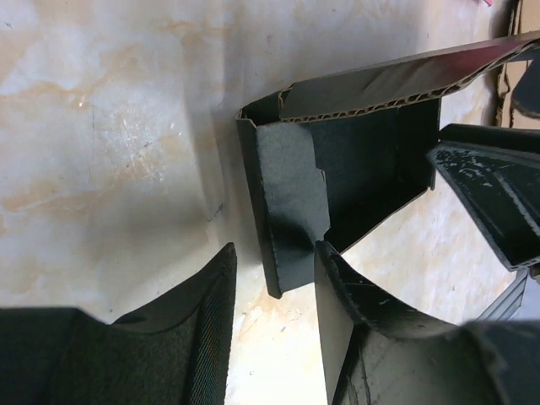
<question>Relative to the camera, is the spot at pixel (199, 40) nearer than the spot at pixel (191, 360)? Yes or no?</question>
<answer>no</answer>
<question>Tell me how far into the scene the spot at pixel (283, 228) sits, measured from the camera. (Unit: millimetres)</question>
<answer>152 millimetres</answer>
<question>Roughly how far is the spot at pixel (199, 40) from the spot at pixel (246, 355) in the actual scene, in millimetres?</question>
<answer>152 millimetres</answer>
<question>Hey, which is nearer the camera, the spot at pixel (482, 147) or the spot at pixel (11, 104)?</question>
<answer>the spot at pixel (11, 104)</answer>
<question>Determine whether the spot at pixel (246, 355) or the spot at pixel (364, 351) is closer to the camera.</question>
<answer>the spot at pixel (364, 351)</answer>
